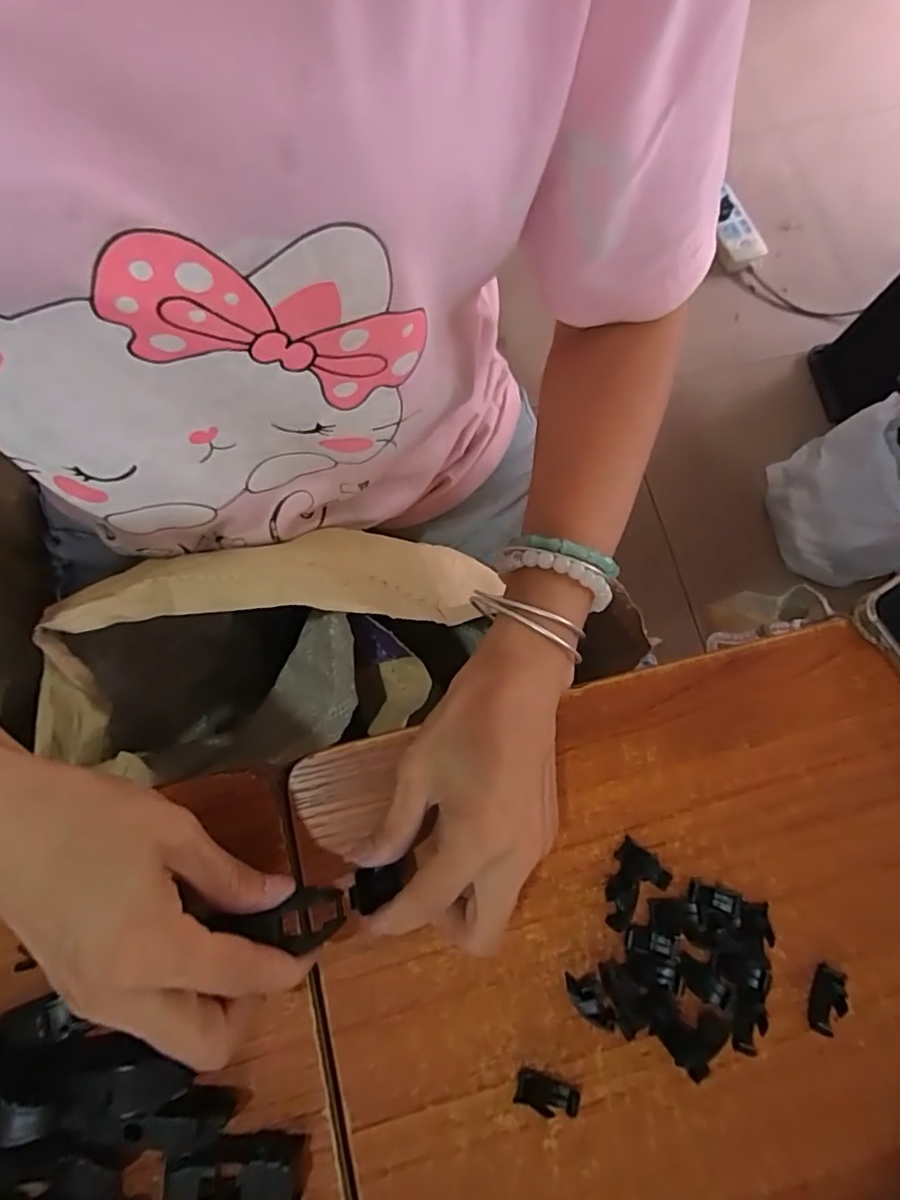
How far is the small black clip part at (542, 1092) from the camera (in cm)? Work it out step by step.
Edge pixels: (515, 1078), (579, 1109)
Real span ≈ 3.0 cm
Apparent span = √((579 − 515)² + (1109 − 1078)²) = 71 px
Focal length ≈ 580 px
Distance from the camera = focal length × real span / apparent span = 580 × 3.0 / 71 = 24.5 cm
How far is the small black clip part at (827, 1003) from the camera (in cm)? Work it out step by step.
Edge pixels: (836, 968), (820, 1034)
Real span ≈ 3.1 cm
Apparent span = √((836 − 820)² + (1034 − 968)²) = 68 px
Distance from the camera = focal length × real span / apparent span = 580 × 3.1 / 68 = 26.4 cm
